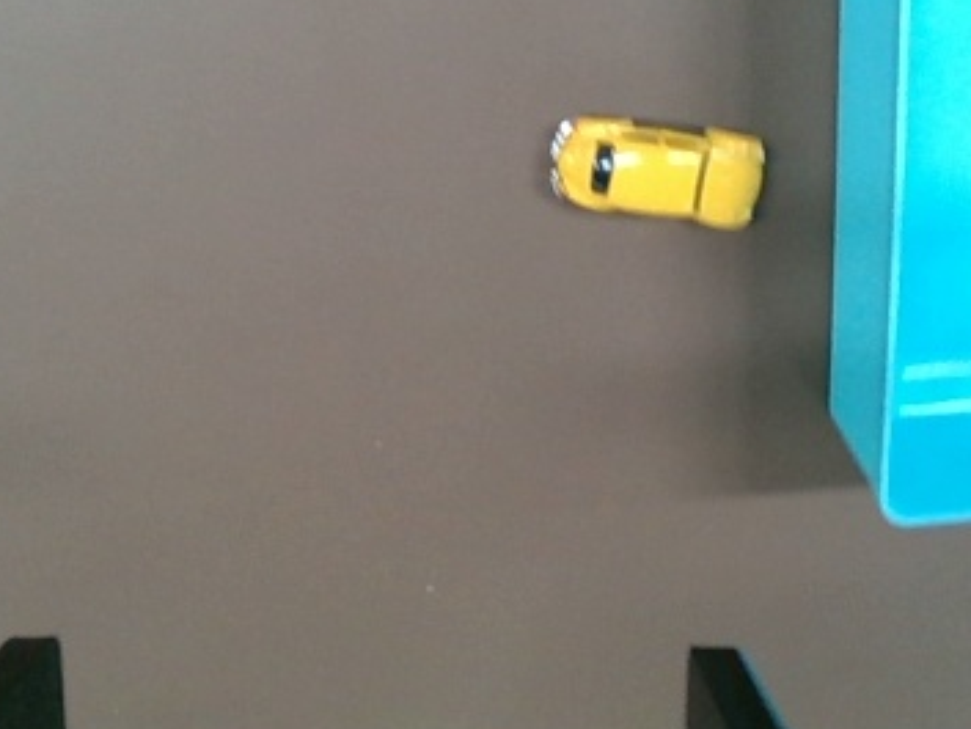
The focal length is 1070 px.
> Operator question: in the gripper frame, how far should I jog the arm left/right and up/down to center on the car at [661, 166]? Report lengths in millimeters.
Go 117 millimeters right and 73 millimeters up.
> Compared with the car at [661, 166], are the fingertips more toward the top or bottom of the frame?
The fingertips are nearer the bottom of the frame than the car at [661, 166].
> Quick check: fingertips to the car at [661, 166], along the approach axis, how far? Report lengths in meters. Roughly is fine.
Close to 0.38 meters.
